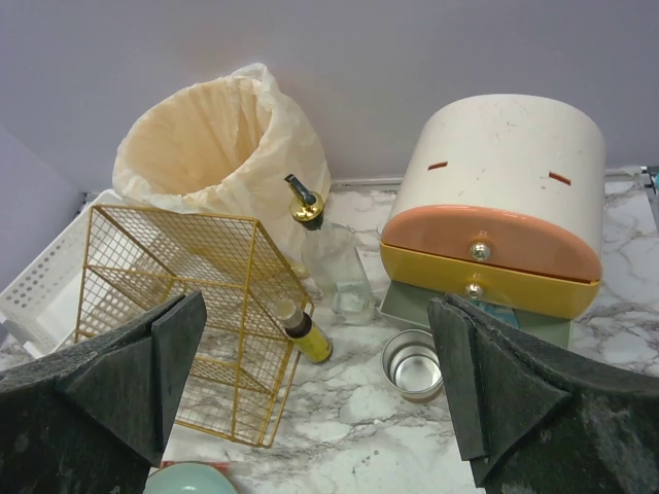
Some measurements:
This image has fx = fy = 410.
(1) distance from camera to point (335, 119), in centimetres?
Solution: Approximately 65.4 cm
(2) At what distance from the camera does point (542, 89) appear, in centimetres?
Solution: Approximately 54.5 cm
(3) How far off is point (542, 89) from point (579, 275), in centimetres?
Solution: Approximately 29.9 cm
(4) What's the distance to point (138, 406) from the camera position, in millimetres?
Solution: Approximately 101 mm
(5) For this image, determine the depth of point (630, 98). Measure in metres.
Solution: Approximately 0.536 m
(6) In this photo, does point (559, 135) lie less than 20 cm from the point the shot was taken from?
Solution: Nope
